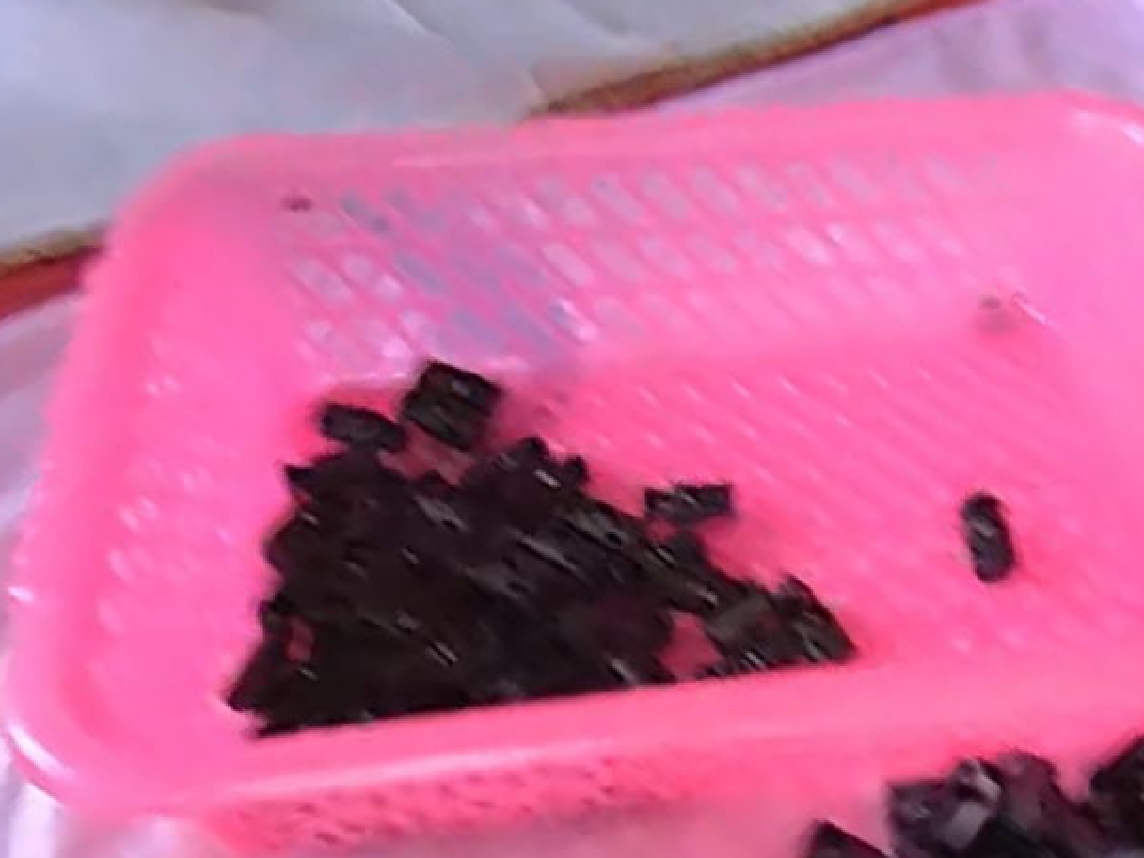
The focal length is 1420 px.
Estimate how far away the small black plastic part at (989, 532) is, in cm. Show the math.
Edge pixels: (976, 492), (998, 582)
Actual size ≈ 2.6 cm
Size in pixels = √((998 - 976)² + (582 - 492)²) = 93 px
Depth = focal length · actual size / size in pixels = 1420 · 2.6 / 93 = 39.7 cm
